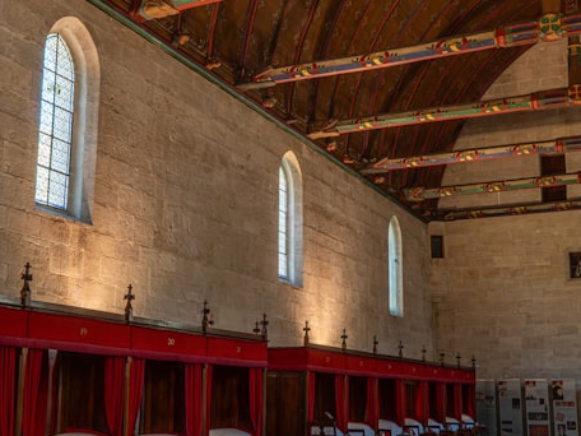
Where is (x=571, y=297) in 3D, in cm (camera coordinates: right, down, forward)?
(779, 222, 2296)

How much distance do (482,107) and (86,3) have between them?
25.3 feet

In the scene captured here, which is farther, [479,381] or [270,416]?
[479,381]

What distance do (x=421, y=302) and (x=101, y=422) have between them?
15.6 meters

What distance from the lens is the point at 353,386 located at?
16704 millimetres

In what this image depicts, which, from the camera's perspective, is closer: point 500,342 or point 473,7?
point 473,7

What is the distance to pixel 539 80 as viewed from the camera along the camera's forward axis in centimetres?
2342

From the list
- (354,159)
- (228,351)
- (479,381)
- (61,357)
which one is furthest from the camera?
(479,381)

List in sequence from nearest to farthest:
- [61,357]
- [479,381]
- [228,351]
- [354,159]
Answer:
[61,357], [228,351], [354,159], [479,381]

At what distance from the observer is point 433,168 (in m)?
24.2

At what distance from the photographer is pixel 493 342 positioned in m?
23.6

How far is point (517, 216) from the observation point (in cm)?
2405

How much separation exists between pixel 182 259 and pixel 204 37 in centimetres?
373

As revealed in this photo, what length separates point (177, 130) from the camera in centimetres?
1279

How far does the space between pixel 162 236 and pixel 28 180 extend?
108 inches

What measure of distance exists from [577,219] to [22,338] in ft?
62.0

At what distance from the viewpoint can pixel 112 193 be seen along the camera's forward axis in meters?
11.2

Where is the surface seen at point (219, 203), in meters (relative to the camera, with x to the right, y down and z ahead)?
(-1.18, -0.24, 13.78)

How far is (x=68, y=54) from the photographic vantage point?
11100mm

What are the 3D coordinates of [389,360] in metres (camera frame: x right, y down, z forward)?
(1.94, 2.80, 16.22)

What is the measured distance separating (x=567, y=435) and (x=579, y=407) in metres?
0.81

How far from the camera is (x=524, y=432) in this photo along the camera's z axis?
22.8 meters

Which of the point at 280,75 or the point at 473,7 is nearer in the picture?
the point at 280,75
